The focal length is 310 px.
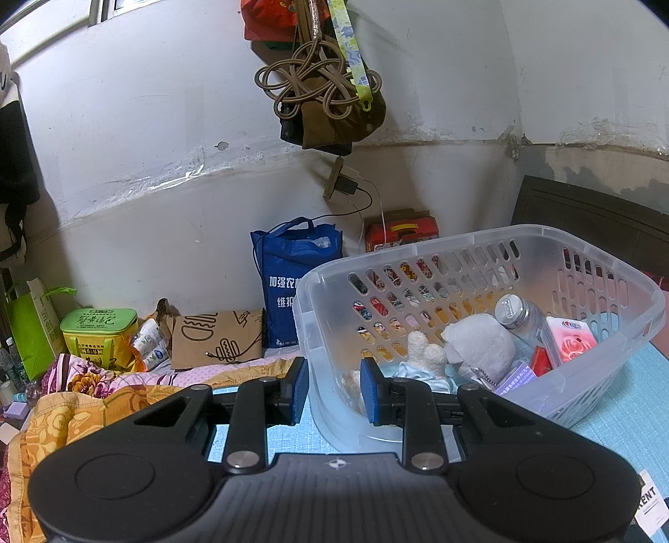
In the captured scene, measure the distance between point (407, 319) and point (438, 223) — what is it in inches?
35.98

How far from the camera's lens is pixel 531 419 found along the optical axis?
6.4 cm

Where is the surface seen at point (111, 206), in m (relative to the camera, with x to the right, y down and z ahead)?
(-0.689, -0.279, 0.764)

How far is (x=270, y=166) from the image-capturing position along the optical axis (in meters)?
0.867

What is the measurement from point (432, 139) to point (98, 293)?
50.06 inches

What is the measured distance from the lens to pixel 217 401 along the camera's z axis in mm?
91

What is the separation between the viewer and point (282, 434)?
0.890 feet

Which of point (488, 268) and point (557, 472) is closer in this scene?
point (557, 472)

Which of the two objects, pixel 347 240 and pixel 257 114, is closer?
pixel 257 114

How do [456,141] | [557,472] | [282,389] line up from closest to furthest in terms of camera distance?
[557,472]
[282,389]
[456,141]

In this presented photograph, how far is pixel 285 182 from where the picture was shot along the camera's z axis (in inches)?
35.38

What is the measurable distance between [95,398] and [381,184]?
108.2 cm

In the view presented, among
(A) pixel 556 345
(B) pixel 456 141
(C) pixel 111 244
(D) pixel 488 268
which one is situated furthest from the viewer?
(B) pixel 456 141

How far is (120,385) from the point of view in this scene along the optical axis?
686mm

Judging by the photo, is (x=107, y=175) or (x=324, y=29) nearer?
(x=324, y=29)

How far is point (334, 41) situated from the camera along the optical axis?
56.6 centimetres

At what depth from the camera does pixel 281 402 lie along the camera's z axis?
97 mm

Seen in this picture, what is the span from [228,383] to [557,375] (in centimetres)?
78.3

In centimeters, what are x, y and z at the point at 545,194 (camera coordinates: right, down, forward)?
(83.3, -40.1, 97.3)

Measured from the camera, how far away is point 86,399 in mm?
605

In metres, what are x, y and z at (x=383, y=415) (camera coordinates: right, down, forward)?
(0.017, 0.040, 0.098)

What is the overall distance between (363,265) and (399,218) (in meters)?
0.837

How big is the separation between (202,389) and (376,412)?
5.7 cm
